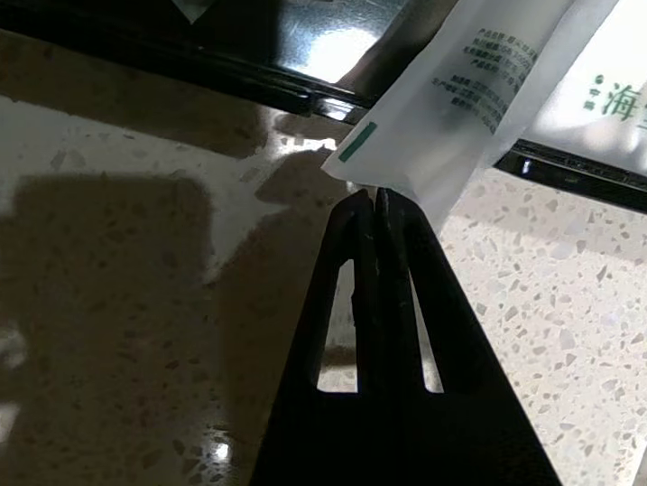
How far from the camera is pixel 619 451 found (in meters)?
0.204

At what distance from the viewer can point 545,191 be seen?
178 millimetres

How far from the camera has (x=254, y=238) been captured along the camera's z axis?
0.168 meters

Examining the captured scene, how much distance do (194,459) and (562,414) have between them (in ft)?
0.401

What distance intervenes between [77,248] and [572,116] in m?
0.138

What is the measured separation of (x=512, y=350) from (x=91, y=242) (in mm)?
133

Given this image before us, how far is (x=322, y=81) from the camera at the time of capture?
0.152 m

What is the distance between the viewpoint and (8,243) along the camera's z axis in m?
0.160

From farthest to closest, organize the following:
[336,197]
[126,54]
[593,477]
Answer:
[593,477]
[336,197]
[126,54]

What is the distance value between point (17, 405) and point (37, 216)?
0.058 metres

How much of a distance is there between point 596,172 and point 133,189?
0.127 meters

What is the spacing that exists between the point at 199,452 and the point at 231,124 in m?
0.101

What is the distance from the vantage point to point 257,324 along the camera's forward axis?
0.175m

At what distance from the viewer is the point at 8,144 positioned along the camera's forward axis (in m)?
0.153

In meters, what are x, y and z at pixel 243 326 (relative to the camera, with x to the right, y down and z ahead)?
(-0.024, 0.025, 0.174)

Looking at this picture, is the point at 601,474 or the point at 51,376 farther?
the point at 601,474

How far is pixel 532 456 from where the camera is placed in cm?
7.7

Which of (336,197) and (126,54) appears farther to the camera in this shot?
(336,197)

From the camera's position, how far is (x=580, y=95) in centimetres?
15.0

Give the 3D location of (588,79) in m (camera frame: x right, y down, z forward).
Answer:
(0.068, -0.042, 0.149)

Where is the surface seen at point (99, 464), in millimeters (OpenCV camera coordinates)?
(-69, 68, 179)

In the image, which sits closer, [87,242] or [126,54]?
[126,54]

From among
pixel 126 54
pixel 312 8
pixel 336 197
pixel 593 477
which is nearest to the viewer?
pixel 126 54
